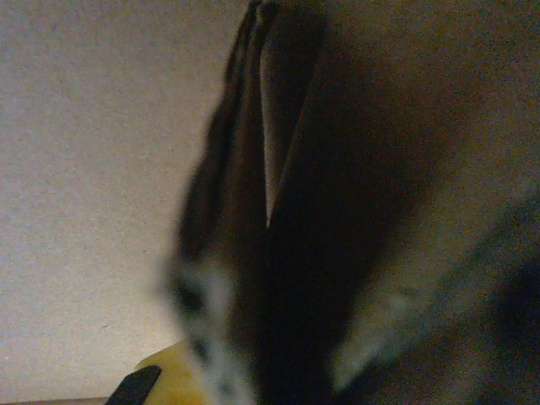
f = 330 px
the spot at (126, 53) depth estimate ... 140mm.
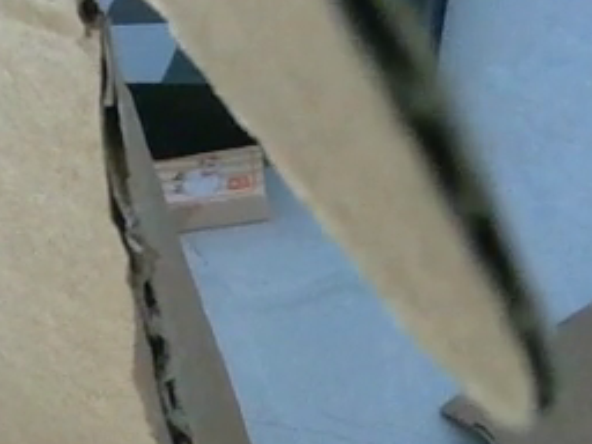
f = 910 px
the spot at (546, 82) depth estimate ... 393mm.
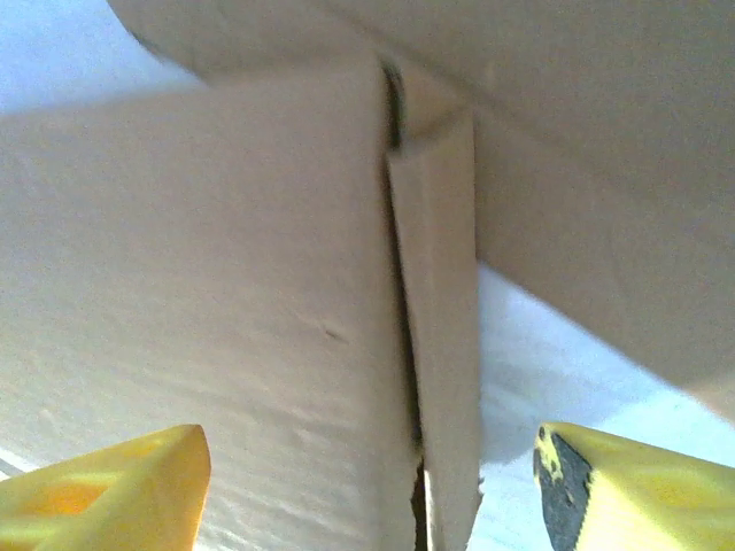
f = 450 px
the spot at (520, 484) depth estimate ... 200mm.
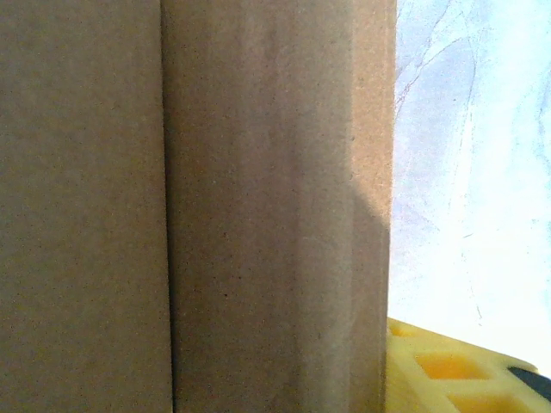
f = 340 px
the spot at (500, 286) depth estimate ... 219mm.
